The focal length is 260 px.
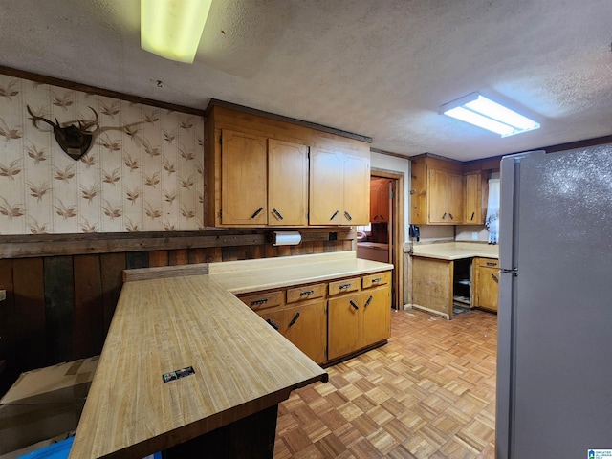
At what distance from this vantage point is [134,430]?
60cm

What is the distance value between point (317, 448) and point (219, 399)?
48.7 inches

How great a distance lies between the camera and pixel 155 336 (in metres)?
1.07

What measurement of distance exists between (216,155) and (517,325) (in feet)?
6.90

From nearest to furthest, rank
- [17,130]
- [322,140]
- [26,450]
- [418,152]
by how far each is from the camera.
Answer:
[26,450] → [17,130] → [322,140] → [418,152]

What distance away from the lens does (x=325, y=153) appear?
269 centimetres

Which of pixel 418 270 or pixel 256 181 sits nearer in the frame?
pixel 256 181

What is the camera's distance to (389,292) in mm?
2855

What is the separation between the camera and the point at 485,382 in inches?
86.2

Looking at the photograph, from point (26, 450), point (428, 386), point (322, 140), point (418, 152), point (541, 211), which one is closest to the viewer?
point (541, 211)

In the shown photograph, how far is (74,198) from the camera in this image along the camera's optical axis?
186 centimetres

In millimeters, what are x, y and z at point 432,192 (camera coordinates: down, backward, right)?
(-537, -3850, 1848)

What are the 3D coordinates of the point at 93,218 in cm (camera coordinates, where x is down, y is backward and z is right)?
(-8, -192, -155)

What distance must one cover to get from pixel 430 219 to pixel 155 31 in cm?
371

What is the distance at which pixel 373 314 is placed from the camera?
2715mm

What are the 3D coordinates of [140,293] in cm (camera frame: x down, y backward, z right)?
(40, -165, -104)

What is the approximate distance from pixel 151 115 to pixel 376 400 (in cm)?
282

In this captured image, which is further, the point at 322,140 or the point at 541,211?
the point at 322,140

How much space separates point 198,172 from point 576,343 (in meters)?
2.50

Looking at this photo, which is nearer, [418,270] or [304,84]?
[304,84]

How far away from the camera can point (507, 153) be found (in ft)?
12.6

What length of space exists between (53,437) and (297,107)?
2.53 m

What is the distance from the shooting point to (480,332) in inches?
126
